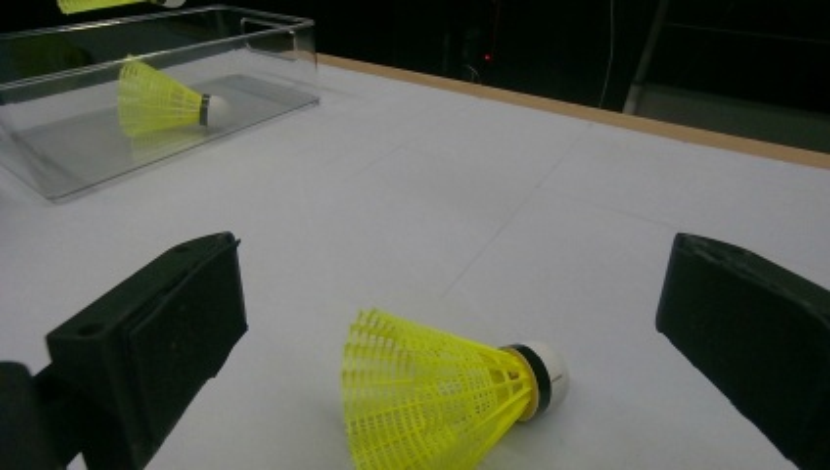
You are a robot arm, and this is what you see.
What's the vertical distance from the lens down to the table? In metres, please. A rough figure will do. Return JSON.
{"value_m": 0.16}
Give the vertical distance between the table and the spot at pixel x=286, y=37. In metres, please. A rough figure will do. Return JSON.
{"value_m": 0.07}
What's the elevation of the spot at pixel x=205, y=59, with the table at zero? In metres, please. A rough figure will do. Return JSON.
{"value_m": 0.07}
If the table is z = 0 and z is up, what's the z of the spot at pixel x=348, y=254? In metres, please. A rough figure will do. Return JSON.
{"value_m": 0.00}
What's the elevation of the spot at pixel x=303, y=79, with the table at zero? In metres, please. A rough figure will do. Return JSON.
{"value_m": 0.03}
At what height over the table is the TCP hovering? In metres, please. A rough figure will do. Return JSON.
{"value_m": 0.08}
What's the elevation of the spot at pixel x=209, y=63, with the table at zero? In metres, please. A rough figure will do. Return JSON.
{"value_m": 0.06}
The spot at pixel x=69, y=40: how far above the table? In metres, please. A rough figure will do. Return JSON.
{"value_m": 0.06}
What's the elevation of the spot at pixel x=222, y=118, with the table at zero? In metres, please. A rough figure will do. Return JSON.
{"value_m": 0.02}
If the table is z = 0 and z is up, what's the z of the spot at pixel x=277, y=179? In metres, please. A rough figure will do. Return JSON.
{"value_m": 0.00}
